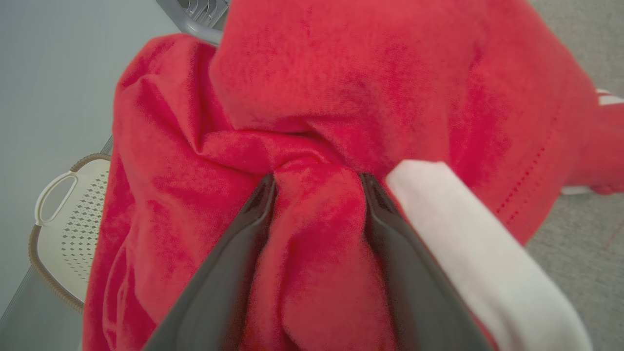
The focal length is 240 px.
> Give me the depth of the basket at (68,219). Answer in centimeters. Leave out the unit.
45.9
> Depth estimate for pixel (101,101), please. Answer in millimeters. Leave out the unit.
485
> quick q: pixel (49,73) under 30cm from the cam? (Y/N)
N.
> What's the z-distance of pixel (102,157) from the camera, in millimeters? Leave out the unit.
469
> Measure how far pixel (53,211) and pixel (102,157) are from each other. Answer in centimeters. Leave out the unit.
13.7
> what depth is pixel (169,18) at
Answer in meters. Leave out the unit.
0.553
